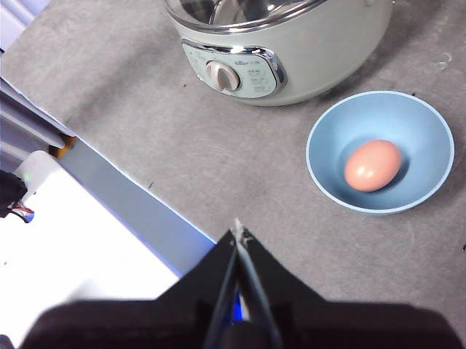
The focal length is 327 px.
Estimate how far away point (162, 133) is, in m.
0.463
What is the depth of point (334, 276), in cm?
31.6
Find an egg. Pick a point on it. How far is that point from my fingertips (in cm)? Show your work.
Where the fingertips would meet: pixel (238, 236), depth ≈ 13.4 cm
Egg: pixel (372, 164), depth ≈ 30.6 cm
Forward = object depth - fingertip depth = 30.6 - 13.4 = 17.2 cm
Right of the fingertips ≈ 12.4 cm
Down from the fingertips ≈ -3.4 cm
Total distance = sqrt(forward^2 + right^2 + down^2) = sqrt(17.2^2 + 12.4^2 + (-3.4)^2) = 21.5 cm
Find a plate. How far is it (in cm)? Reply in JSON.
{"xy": [328, 170], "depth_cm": 33.3}
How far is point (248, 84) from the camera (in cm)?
33.8
